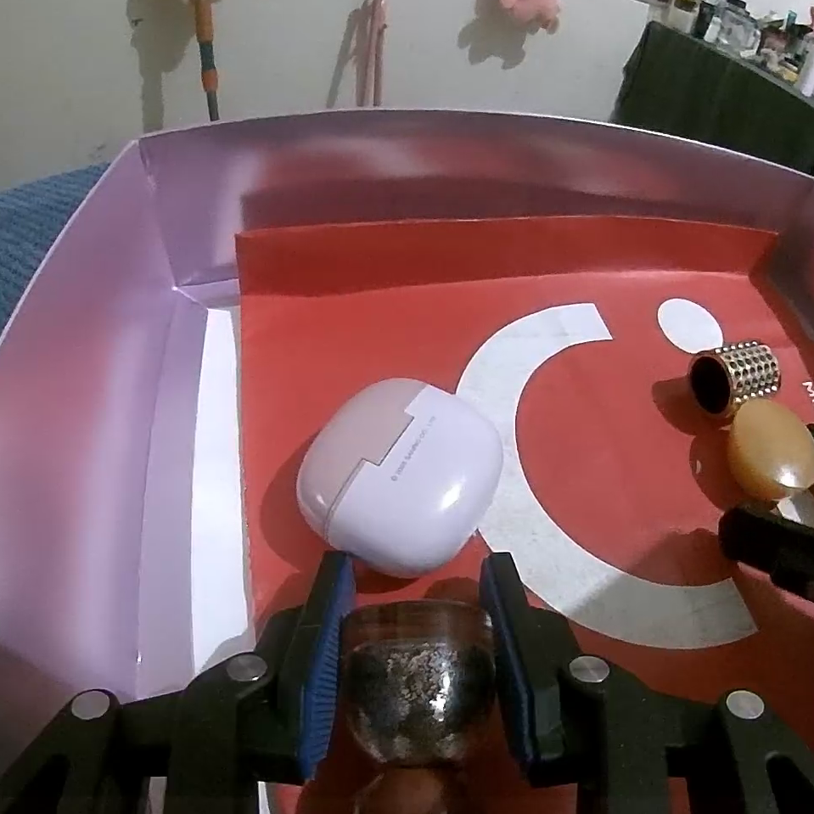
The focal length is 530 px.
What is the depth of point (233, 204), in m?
0.167
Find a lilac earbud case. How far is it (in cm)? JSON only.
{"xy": [396, 476], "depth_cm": 12.3}
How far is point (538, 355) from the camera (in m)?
0.182
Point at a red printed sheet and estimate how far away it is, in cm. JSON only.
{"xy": [588, 294], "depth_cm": 20.3}
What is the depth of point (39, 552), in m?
0.084
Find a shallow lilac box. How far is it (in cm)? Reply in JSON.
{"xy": [78, 402], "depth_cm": 11.0}
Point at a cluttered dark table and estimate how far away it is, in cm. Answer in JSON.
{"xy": [801, 105], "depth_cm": 71.2}
